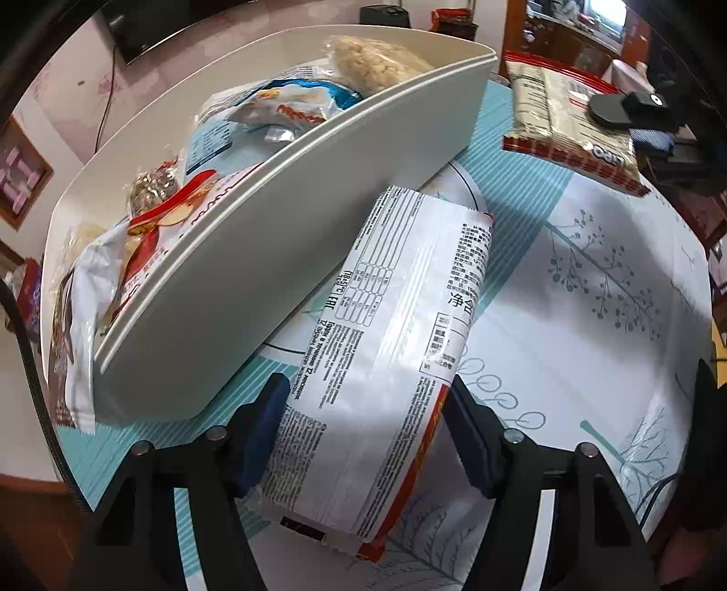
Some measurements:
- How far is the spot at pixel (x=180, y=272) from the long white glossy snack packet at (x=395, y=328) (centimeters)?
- Roughly 7.6 centimeters.
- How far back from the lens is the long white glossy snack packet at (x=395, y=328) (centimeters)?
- Estimated at 10.2 centimeters.
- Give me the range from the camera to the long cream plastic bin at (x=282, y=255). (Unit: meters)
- 0.107 meters, roughly.
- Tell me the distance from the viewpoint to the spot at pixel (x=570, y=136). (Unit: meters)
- Roughly 0.070 meters.
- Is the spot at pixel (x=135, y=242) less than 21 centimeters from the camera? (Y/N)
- Y
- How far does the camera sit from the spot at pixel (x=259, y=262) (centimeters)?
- Around 9.8 centimeters.
